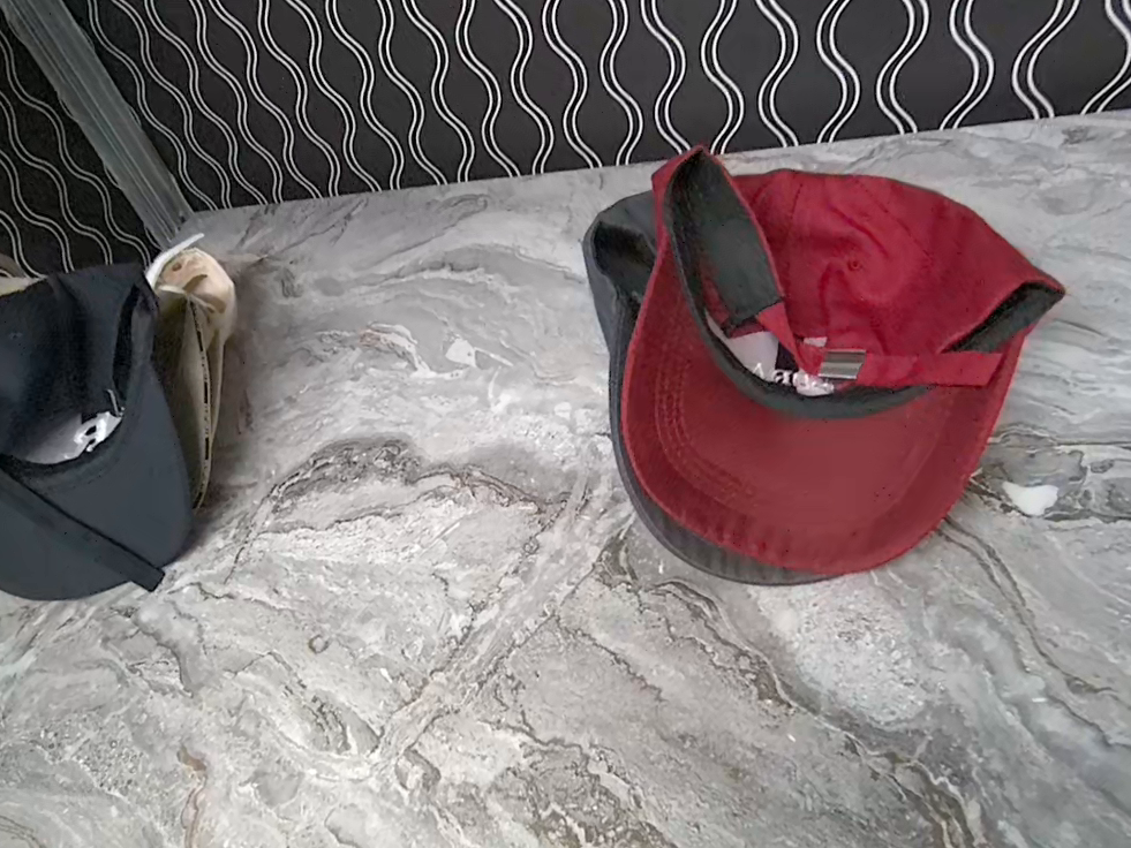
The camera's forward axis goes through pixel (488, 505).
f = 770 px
Input: Where would the small metal buckle be in the camera's coordinate system (x forward, y left, z up)? Give x, y, z in cm.
Output: 41.1, -19.7, 6.1
